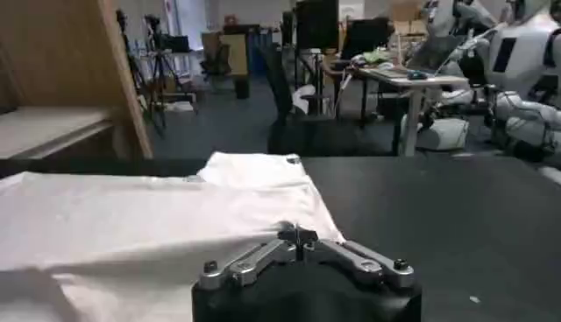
Prompt: Report the point-to-point distance between pixel column 260, row 159 and pixel column 269, row 119. Use cm. Roughly is fine. Tell me briefly.
Response: Roughly 356 centimetres in a straight line.

Prompt: whats closer to the camera pixel column 411, row 222 or pixel column 269, row 119
Tell me briefly.
Response: Closer: pixel column 411, row 222

Prompt: Pixel column 278, row 129 — depth? Use cm. Roughly is fine. Tell me briefly.
Response: The depth is 169 centimetres.

Prompt: Not the pixel distance, the real one: how far is pixel column 278, row 129 from pixel column 411, row 222? Use cm. Roughly is fine. Tell me briefly.
Response: approx 136 centimetres

Prompt: Depth estimate for pixel column 260, row 159, please. Use cm. Roughly is fine. Tell me briefly.
Response: I'd say 58 centimetres.

Prompt: Estimate how far from the lens pixel column 276, row 158 is. Use cm. Roughly is fine. Tell me briefly.
Response: Pixel column 276, row 158 sits about 57 centimetres away.

